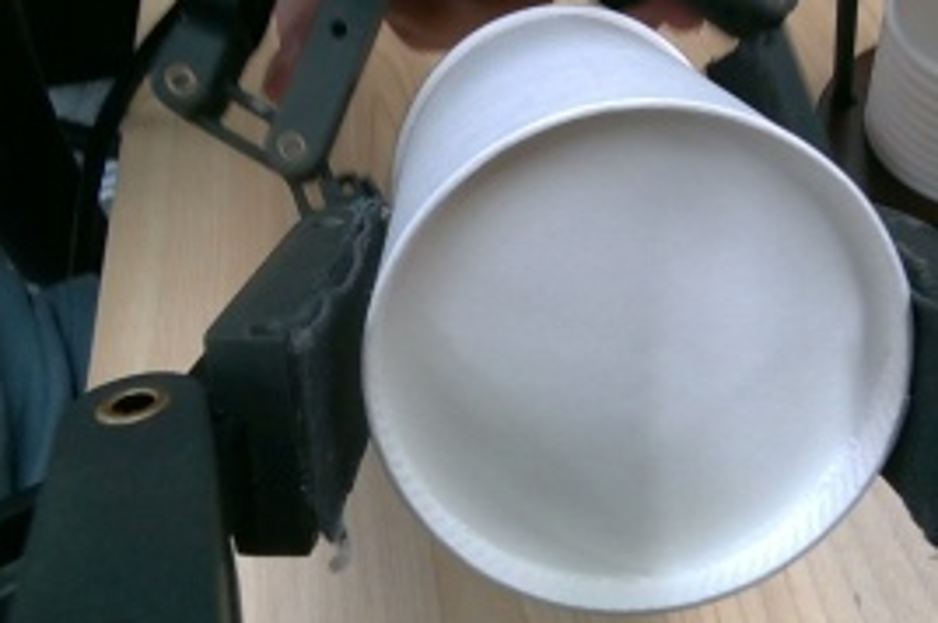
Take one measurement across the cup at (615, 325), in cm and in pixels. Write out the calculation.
Physical size ≈ 5.3 cm
Edges: (453, 548), (767, 119)
Apparent size = √((767 − 453)² + (548 − 119)²) = 532 px
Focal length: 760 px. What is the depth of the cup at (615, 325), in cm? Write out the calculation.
Distance from the camera = focal length × physical size ÷ apparent size = 760 × 5.3 ÷ 532 = 7.6 cm
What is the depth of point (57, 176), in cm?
42.0
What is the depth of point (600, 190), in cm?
7.3
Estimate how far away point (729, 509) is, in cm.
8.2
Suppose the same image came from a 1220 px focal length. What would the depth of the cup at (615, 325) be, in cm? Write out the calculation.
Distance from the camera = focal length × physical size ÷ apparent size = 1220 × 5.3 ÷ 532 = 12.2 cm
